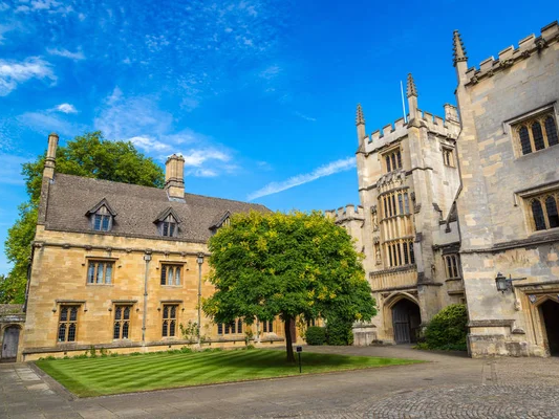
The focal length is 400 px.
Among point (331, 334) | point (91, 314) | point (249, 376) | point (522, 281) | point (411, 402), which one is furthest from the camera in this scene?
point (331, 334)

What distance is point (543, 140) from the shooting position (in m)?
18.6

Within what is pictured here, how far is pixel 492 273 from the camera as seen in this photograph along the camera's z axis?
62.5 feet

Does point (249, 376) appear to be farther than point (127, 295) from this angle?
No

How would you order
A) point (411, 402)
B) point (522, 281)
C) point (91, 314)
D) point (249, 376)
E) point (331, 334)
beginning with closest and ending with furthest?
point (411, 402)
point (249, 376)
point (522, 281)
point (91, 314)
point (331, 334)

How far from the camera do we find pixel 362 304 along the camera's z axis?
17.7m

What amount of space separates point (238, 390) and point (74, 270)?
19.5 metres

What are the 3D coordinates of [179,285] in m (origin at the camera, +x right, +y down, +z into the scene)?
(-7.71, 5.89, 31.01)

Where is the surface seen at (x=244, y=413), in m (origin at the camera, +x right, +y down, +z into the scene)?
(-0.78, 4.58, 8.98)

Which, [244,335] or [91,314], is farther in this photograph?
[244,335]

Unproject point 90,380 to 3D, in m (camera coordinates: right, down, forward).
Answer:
(-6.89, 6.27, 14.67)

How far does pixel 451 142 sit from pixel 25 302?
35.0 m

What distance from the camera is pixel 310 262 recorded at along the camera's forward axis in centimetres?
1738

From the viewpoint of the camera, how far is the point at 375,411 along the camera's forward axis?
8.79 meters

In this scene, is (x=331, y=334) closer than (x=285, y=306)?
No

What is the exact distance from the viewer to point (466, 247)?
1990 cm

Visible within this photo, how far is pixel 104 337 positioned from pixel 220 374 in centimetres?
1512

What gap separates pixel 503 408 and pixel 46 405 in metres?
11.1

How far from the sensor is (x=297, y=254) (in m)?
17.4

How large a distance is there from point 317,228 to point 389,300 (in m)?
15.4

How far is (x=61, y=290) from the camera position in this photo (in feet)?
86.3

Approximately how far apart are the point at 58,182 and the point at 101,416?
26.2 m

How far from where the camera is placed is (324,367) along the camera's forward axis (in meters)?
17.2
